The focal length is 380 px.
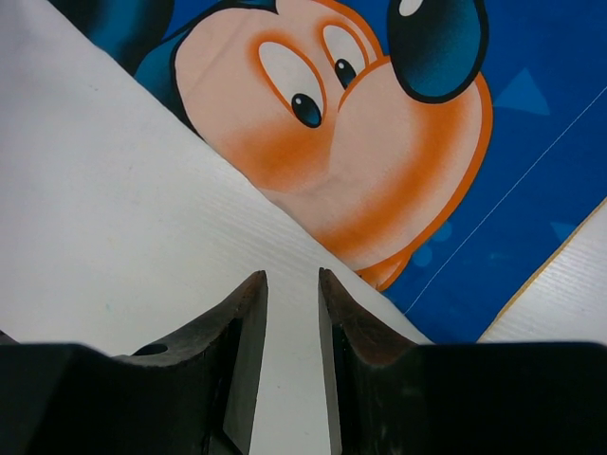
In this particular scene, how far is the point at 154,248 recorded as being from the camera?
0.304 m

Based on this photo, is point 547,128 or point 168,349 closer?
point 168,349

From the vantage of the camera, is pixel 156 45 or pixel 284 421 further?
pixel 156 45

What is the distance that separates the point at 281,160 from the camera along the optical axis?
278mm

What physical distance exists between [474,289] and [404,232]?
0.189ft

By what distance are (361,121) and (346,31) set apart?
6.9 cm

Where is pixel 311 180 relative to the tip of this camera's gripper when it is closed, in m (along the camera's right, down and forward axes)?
(0.010, -0.055, 0.122)

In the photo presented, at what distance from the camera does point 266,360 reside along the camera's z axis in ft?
0.905

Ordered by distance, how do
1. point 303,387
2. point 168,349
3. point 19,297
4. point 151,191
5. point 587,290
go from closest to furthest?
point 168,349 < point 587,290 < point 303,387 < point 151,191 < point 19,297

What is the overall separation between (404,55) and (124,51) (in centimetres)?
23.5

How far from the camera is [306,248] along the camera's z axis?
27.1cm

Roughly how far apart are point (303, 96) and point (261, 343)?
20.0 centimetres

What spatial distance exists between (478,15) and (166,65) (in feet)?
0.783

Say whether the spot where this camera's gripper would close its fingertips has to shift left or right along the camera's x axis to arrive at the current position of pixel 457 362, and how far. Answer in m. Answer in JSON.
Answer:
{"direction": "right", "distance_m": 0.019}

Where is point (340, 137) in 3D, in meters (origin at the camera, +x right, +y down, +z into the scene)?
(0.025, -0.066, 0.267)

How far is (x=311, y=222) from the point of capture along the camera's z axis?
0.270 m

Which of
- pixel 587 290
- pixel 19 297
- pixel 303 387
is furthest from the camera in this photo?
pixel 19 297

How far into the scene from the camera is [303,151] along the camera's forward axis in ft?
0.898

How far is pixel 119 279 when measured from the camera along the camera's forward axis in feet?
1.021

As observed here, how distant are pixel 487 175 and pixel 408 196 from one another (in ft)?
0.169

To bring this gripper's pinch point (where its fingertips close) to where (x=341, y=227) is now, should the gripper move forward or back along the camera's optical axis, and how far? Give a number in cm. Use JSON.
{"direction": "forward", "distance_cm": 11.5}

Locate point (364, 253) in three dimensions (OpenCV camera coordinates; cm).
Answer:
(4.1, 1.6, 25.9)

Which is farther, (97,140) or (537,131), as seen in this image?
(97,140)

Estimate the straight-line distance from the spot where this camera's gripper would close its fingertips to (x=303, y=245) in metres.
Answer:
0.123

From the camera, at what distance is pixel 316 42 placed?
0.899 ft

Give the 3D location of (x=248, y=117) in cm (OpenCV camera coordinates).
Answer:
(-4.3, -8.5, 28.2)

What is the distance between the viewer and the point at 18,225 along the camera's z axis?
1.119 feet
